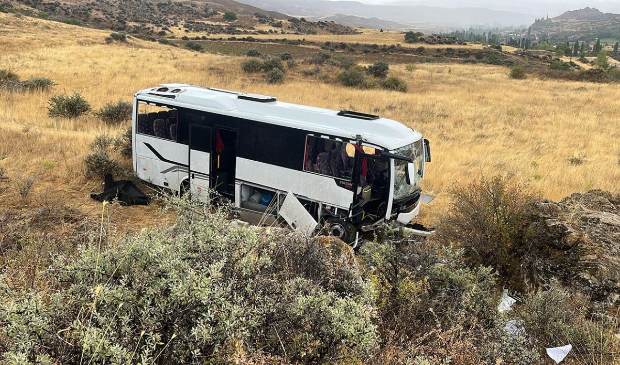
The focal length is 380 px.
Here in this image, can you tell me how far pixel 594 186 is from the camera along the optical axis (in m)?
11.2

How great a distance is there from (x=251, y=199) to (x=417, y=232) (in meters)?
3.74

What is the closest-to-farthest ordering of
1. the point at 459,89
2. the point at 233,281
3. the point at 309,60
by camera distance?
1. the point at 233,281
2. the point at 459,89
3. the point at 309,60

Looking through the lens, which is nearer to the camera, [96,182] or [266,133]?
[266,133]

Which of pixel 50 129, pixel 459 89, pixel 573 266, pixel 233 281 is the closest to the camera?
pixel 233 281

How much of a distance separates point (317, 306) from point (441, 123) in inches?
708

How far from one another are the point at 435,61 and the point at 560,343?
5128cm

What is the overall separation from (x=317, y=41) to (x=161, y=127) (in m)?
62.1

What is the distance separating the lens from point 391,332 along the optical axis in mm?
3766

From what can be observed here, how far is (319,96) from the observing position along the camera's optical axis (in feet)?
79.4

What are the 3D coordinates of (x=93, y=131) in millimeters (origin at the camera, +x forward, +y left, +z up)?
(14422, 8135, 1900)

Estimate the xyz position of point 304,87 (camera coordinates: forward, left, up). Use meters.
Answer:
(26.67, 0.35, 6.61)

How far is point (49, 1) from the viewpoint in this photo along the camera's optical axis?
251 feet

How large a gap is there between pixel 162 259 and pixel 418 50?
6289 cm

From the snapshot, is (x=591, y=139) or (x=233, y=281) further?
(x=591, y=139)

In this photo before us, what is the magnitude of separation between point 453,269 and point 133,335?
14.0 feet

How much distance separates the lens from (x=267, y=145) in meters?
8.44

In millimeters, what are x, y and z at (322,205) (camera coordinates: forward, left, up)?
(8062, -259, -483)

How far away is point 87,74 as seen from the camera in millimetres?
24609

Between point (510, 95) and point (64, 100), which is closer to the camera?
point (64, 100)

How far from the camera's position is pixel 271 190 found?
852 centimetres

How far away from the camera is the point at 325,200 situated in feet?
26.2

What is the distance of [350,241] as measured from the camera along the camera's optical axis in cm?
762
